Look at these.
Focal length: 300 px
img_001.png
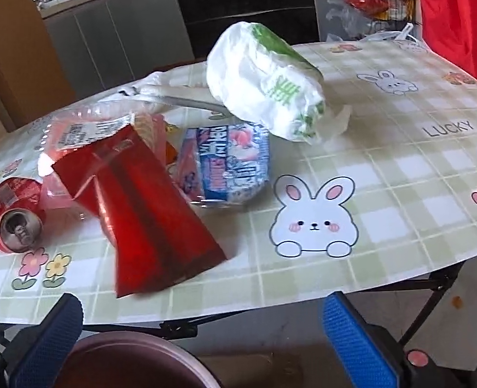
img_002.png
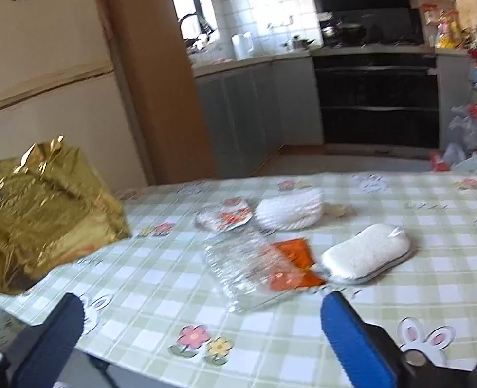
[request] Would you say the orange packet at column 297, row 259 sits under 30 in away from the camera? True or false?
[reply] True
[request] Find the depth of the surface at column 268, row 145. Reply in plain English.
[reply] The depth is 83.6 in.
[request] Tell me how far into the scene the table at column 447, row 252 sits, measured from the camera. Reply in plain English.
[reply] Close to 15.3 in.
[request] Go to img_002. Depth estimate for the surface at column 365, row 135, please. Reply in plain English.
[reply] Roughly 81.2 in.
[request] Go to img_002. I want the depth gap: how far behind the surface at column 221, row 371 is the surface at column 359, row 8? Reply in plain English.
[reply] My estimate is 65.5 in.
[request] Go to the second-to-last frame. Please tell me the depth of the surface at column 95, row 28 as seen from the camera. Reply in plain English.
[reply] 52.4 in, roughly.
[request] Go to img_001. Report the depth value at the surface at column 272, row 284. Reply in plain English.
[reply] The surface at column 272, row 284 sits about 8.0 in away.
